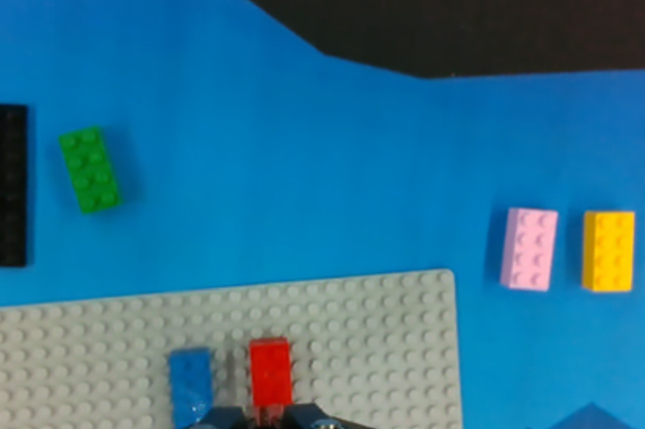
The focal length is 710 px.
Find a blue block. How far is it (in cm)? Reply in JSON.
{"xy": [191, 374], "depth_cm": 28.5}
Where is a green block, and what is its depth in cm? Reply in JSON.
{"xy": [85, 156], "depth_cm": 27.9}
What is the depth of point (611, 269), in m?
0.292
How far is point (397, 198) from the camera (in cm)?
29.4
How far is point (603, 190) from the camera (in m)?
0.298
